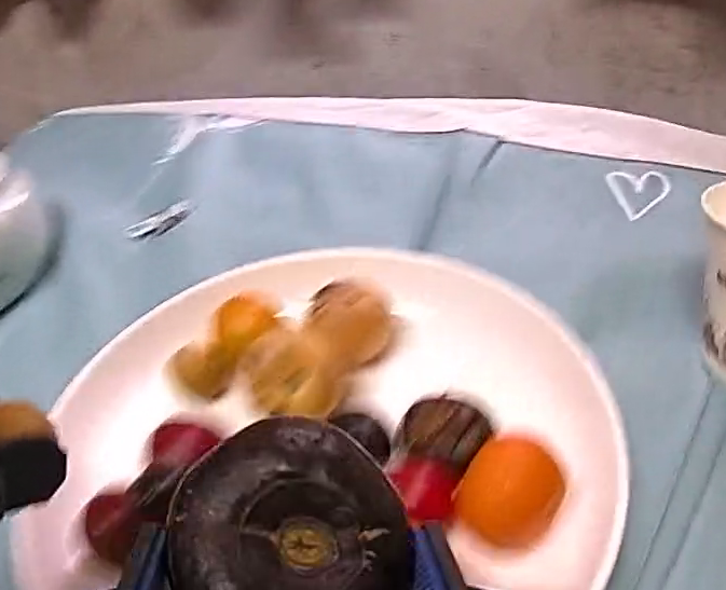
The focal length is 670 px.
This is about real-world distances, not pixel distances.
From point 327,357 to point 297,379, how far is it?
0.017 metres

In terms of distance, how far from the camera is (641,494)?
0.826 feet

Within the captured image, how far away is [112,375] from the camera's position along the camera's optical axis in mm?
311

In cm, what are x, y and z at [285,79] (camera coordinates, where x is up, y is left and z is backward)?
(36.0, 12.2, -105.7)

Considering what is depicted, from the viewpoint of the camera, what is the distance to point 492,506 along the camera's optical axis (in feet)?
0.721

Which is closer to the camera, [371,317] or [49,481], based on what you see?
[49,481]

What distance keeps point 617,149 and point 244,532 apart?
40.9 centimetres

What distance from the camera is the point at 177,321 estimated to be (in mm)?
333

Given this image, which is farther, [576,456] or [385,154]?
[385,154]

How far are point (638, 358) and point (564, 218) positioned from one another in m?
0.113

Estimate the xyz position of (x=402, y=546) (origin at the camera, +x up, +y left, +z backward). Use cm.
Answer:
(-4.3, -0.7, -10.8)

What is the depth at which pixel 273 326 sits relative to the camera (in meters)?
0.305

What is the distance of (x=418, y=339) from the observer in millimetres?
321

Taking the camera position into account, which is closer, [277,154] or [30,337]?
[30,337]

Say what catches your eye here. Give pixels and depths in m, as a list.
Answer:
- dark mangosteen (289,549): 0.104 m

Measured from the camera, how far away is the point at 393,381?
1.013 ft

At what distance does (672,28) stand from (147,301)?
2.613ft

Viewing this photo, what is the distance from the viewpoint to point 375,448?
0.851 feet
